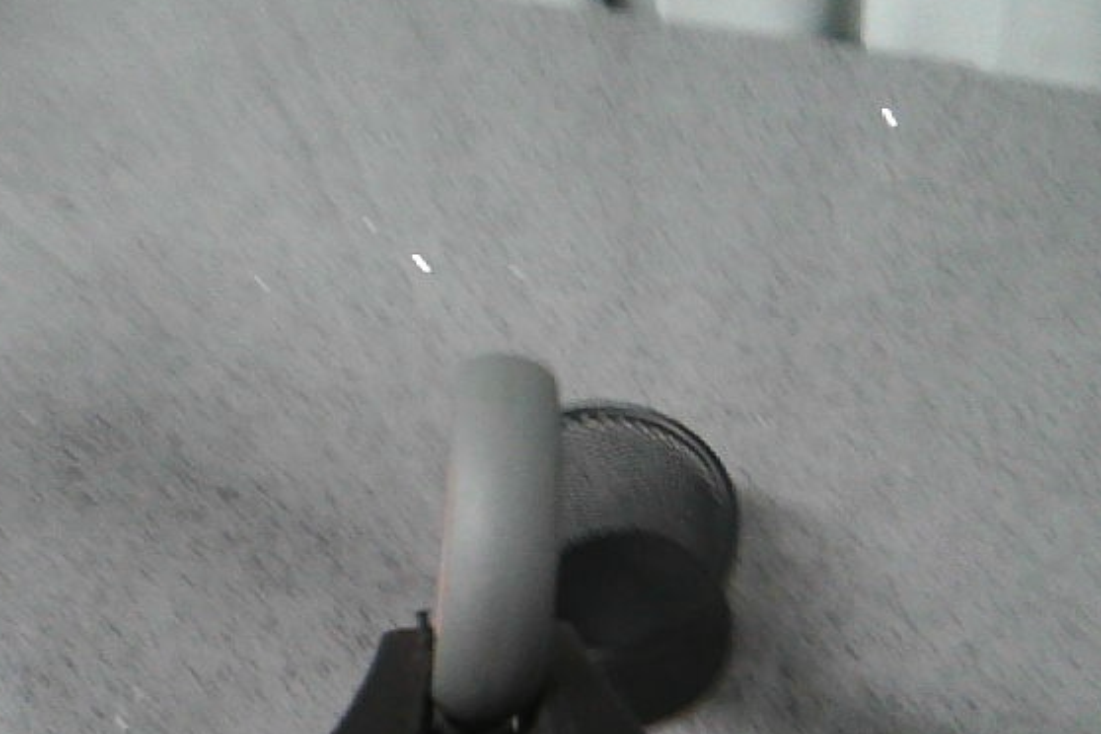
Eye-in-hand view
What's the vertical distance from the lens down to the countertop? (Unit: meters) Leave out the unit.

0.364

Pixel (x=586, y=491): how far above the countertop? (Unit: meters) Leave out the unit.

0.048

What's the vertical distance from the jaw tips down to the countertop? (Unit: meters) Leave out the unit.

0.250

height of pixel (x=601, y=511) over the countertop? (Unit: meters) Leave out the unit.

0.032

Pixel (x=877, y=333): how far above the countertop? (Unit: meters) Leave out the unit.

0.000

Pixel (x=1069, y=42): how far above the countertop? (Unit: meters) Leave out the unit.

0.018

